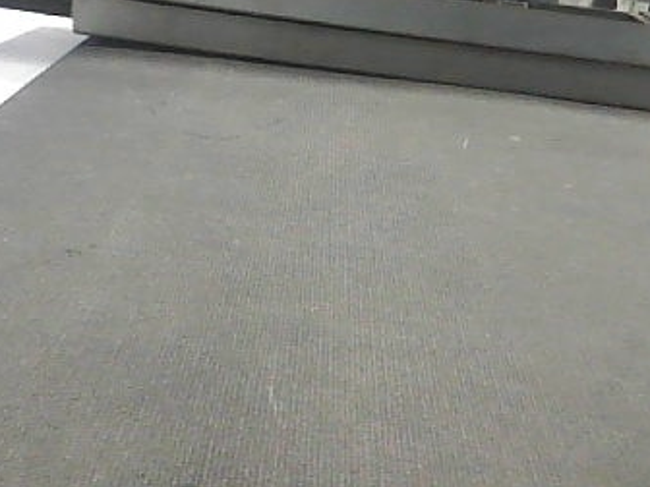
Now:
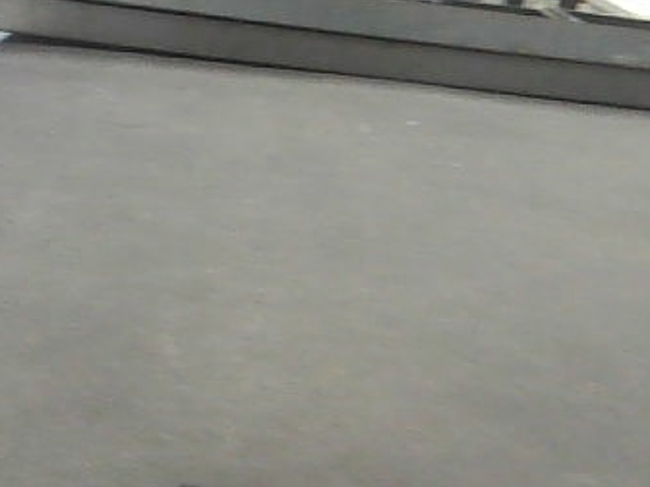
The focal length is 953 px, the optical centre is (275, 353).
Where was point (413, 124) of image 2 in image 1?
[515, 139]
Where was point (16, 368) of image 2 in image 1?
[103, 419]
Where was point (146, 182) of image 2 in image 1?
[235, 201]
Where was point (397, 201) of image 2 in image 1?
[507, 227]
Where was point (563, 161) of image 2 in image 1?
out of view
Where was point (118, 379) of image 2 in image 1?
[216, 436]
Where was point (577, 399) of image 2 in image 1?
out of view
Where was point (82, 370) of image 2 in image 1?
[175, 423]
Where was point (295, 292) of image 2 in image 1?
[404, 333]
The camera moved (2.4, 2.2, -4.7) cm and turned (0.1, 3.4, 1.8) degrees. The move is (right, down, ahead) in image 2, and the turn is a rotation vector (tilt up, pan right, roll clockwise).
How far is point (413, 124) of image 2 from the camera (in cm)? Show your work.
Match in image 1: (515, 139)
Lens distortion: small
Without the rotation = (515, 139) rotated by (-0.1, -3.4, -1.8) degrees = (449, 137)
Disparity in x = 449 - 413 = 36 px
Pixels from centre = 449 - 275 = 174 px
Depth = (focal length * move right - pixels from centre * move ahead) / disparity = (953 * 2.4 - 174 * (-4.7)) / 36 = (2287.2 - (-817.8)) / 36 = 3105 / 36 = 86.2 cm
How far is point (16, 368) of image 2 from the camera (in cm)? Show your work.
Match in image 1: (103, 419)
Lens distortion: small
Without the rotation = (103, 419) rotated by (-0.1, -3.4, -1.8) degrees = (46, 428)
Disparity in y = 428 - 368 = 60 px
Pixels from centre = 428 - 353 = 75 px
Depth = (focal length * move down - pixels from centre * move ahead) / disparity = (953 * 2.2 - 75 * (-4.7)) / 60 = (2096.6 - (-352.5)) / 60 = 2449.1 / 60 = 40.8 cm
